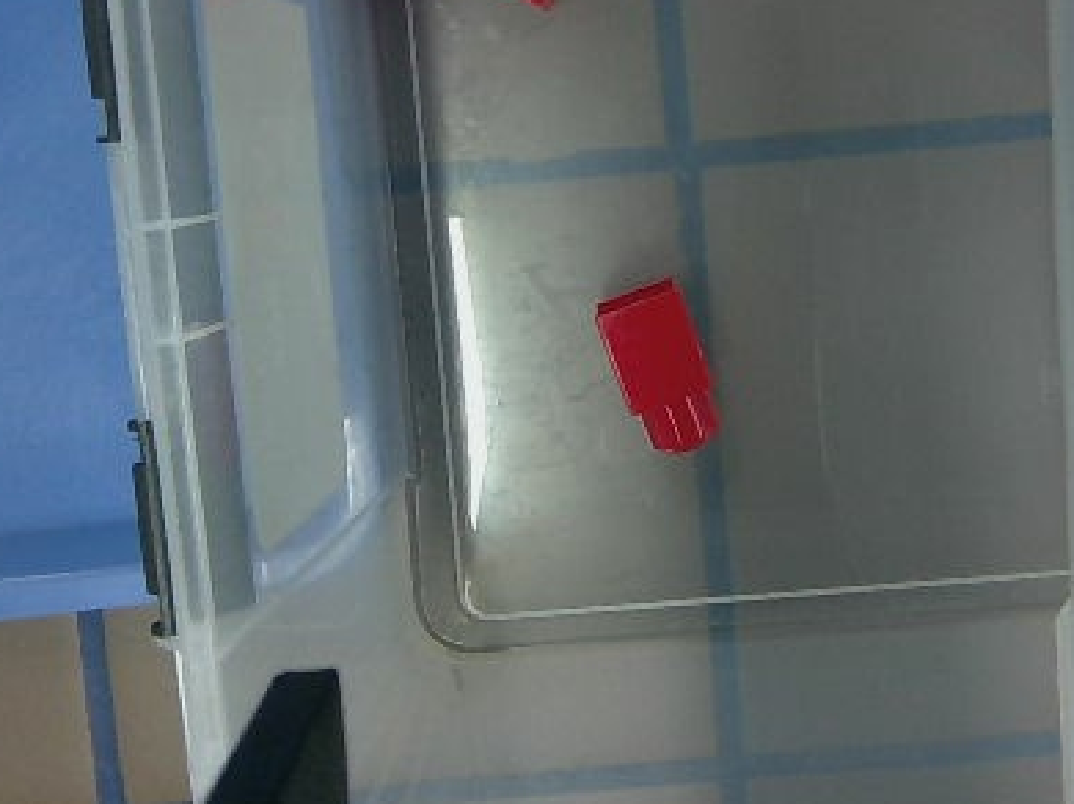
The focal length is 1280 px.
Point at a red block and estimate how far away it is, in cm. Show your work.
Position in the image: (654, 351)
Endpoints: (634, 293), (691, 448)
Span in the image = sqrt((691 - 634)^2 + (448 - 293)^2) = 165 px
Actual span: about 5.7 cm
Distance = focal length * actual span / span in the image = 1280 * 5.7 / 165 = 44.2 cm
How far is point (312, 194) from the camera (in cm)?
38.9
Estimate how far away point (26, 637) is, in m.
0.483
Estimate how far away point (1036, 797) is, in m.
0.489
